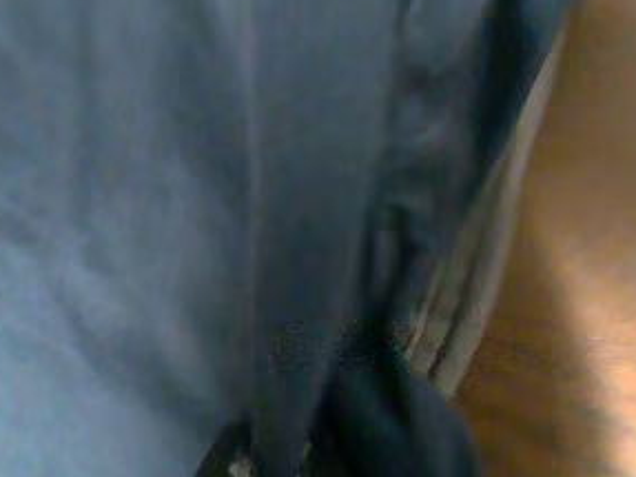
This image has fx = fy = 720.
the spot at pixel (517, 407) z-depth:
20.4 cm
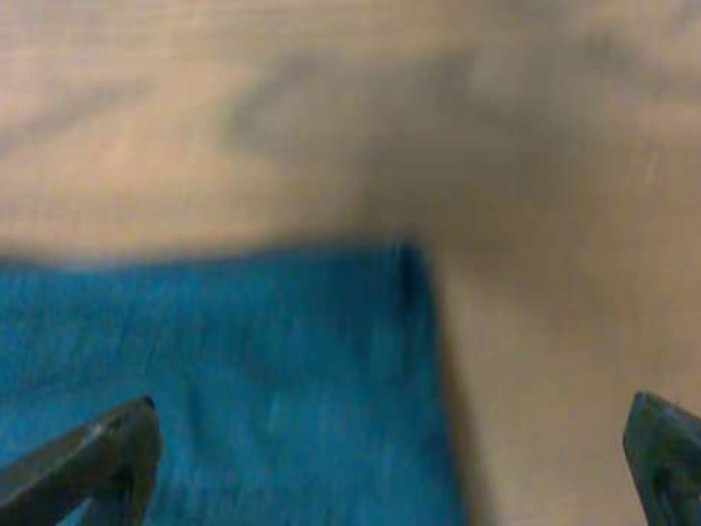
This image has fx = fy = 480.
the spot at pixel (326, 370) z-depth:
20.4 cm
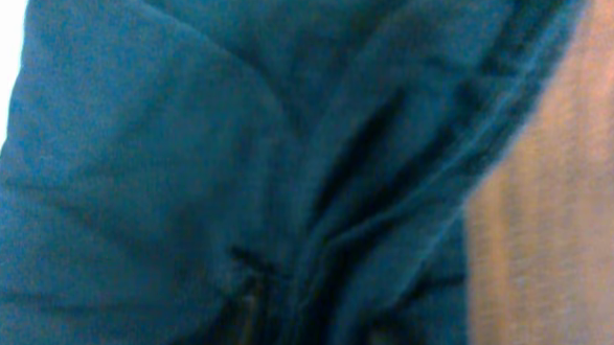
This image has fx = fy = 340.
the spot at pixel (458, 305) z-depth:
10.8 cm
